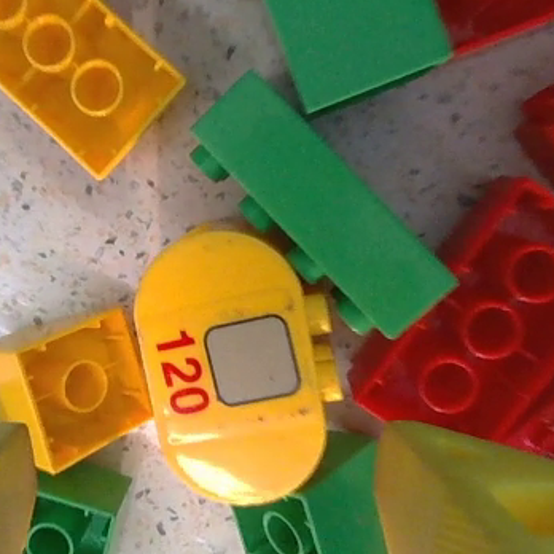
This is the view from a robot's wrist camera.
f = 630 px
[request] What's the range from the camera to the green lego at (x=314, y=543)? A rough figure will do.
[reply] 141 millimeters
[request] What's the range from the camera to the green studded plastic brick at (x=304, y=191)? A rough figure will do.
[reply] 133 millimeters
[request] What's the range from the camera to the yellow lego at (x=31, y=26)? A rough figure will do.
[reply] 149 millimeters
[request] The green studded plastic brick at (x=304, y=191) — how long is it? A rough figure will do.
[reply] 63 millimeters
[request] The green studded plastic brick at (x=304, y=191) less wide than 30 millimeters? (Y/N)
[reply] Y
